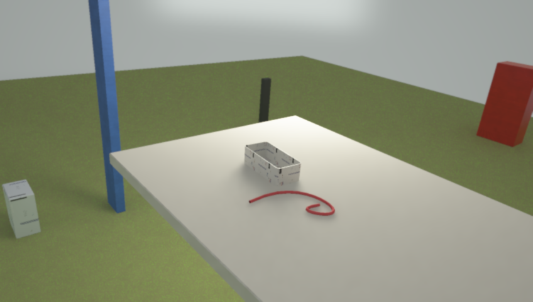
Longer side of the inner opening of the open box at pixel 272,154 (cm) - 14.2 centimeters
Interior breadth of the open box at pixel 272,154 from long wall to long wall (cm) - 6.5 centimeters
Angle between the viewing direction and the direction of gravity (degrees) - 67°
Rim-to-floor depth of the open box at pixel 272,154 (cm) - 4.2 centimeters
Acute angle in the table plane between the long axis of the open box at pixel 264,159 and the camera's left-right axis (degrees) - 56°
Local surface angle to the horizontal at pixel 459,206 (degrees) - 0°
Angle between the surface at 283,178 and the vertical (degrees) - 0°
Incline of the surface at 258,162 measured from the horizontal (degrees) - 90°
